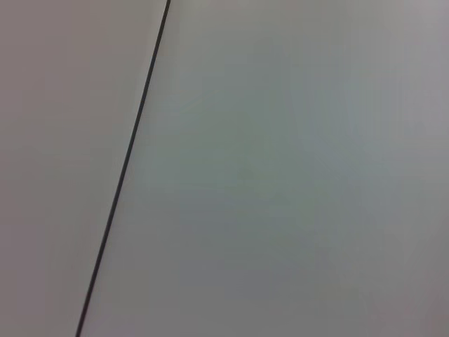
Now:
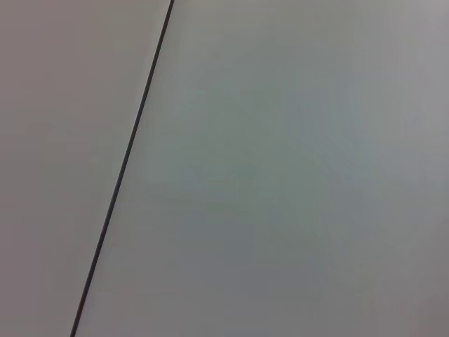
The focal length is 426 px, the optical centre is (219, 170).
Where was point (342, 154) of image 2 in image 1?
[342, 157]
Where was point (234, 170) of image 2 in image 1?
[234, 176]
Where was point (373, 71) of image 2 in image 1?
[370, 73]
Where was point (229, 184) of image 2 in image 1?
[229, 191]
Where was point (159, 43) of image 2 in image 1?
[154, 51]
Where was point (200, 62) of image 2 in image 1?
[196, 69]
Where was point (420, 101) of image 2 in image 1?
[418, 102]
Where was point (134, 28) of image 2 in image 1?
[129, 37]
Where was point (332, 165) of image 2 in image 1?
[332, 168]
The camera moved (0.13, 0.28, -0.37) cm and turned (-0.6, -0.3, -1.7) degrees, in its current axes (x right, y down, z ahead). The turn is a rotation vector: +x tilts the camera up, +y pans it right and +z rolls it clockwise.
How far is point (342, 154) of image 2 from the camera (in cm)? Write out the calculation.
In image 1: (342, 157)
Lens distortion: small
Without the rotation = (342, 157) rotated by (0.6, 0.3, 1.7) degrees = (345, 156)
Shift in x = 345 − 342 = 3 px, too small to triangulate
Depth ≈ 45.7 cm
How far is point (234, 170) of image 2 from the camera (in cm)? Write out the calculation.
In image 1: (234, 176)
Lens distortion: small
Without the rotation = (234, 176) rotated by (0.6, 0.3, 1.7) degrees = (236, 172)
Shift in x = 236 − 234 = 2 px, too small to triangulate
Depth ≈ 44.1 cm
